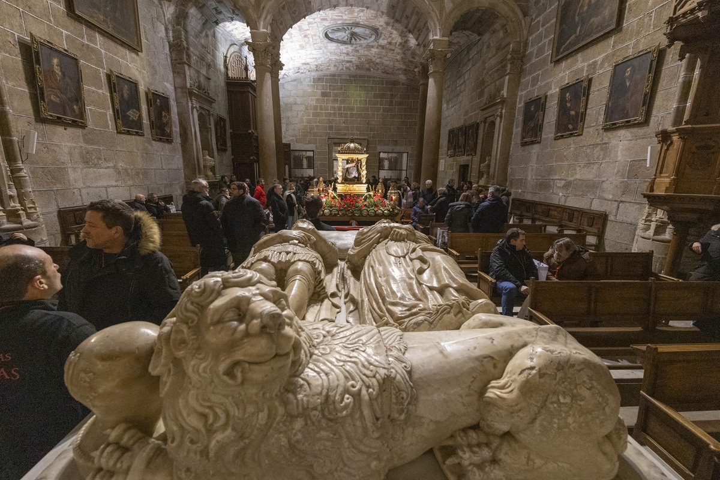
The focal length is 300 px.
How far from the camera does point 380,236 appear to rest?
247cm

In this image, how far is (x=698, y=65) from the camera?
372 cm

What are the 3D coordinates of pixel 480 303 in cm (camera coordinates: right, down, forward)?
(63, 33, 155)

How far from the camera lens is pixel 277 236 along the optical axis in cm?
242

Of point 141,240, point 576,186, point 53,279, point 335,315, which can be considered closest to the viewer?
point 53,279

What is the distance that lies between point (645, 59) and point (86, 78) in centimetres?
895

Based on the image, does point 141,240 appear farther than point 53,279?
Yes

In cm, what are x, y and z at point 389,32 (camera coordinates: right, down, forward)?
(110, -770, 1110)

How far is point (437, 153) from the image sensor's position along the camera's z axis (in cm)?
895

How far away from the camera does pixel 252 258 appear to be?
2.19 meters

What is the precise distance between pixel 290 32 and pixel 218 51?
2.67m

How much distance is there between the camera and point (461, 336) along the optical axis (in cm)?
114

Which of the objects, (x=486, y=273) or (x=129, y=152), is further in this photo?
(x=129, y=152)

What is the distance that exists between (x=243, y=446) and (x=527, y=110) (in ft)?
29.5

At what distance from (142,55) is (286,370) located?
844 centimetres

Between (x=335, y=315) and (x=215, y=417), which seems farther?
(x=335, y=315)

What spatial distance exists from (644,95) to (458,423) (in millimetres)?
5963

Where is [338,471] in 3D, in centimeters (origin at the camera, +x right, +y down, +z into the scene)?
(-7, 72, 93)

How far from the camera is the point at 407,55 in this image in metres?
12.5

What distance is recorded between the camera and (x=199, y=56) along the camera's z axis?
882 centimetres

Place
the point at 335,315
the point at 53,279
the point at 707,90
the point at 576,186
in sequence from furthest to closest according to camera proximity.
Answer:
the point at 576,186 > the point at 707,90 > the point at 335,315 > the point at 53,279

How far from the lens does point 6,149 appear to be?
12.5 feet

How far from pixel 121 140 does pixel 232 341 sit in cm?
703
